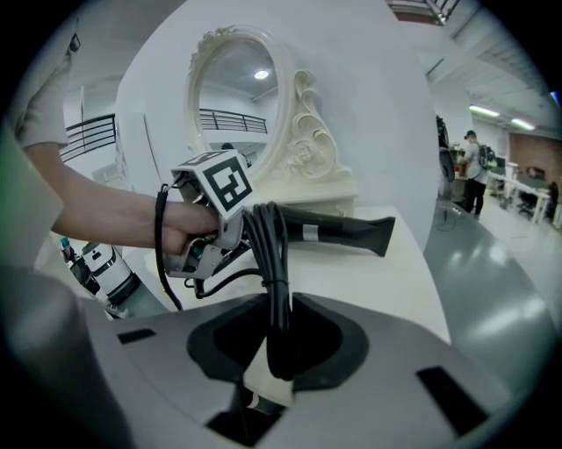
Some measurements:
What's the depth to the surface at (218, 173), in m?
0.130 metres
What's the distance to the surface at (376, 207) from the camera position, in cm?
35.3 centimetres
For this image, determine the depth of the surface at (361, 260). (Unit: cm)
19.6 centimetres
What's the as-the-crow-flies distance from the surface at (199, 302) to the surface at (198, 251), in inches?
4.9 inches
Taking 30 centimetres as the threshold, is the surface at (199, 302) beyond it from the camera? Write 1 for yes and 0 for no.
0
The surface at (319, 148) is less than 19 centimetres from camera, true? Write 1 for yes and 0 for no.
0
